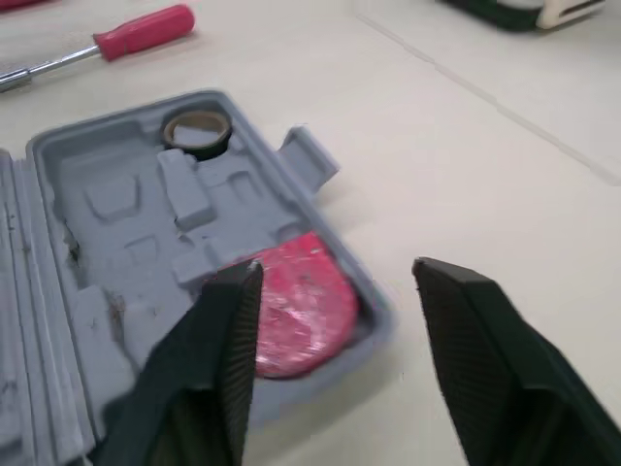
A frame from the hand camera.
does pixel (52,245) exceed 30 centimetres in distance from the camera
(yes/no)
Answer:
No.
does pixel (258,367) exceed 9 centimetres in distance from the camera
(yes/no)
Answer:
Yes.
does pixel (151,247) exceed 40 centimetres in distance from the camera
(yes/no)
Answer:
No.
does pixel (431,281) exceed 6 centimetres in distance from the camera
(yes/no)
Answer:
Yes.
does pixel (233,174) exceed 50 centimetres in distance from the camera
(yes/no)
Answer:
No.
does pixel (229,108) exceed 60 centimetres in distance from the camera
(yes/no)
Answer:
No.
